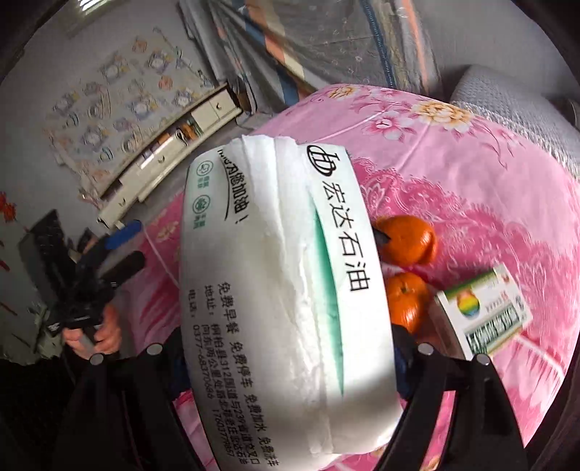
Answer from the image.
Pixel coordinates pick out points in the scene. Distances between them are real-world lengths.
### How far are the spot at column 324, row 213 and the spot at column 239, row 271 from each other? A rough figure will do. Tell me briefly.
~43 millimetres

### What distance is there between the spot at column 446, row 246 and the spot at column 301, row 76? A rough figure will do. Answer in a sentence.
The distance is about 1647 millimetres.

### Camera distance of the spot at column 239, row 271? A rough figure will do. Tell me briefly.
About 82 millimetres from the camera.

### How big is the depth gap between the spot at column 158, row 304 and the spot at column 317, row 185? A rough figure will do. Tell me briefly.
By about 184 millimetres.

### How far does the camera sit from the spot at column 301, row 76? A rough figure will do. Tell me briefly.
About 1276 millimetres from the camera.

